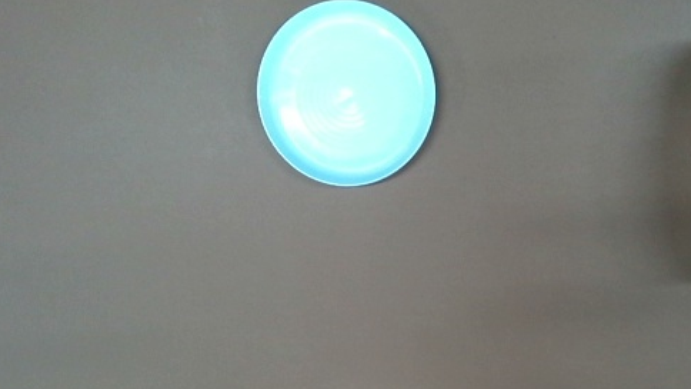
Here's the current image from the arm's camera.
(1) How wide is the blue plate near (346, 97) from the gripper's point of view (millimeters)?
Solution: 184
